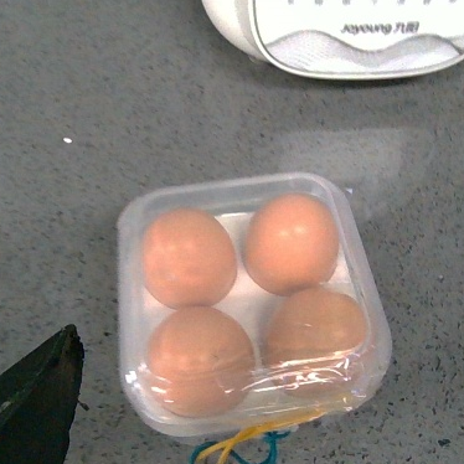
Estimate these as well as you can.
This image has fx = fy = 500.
Input: please estimate depth for the box at pixel x=252, y=302
1: 1.58 meters 2: 0.79 meters 3: 0.39 meters 4: 0.19 meters
Output: 4
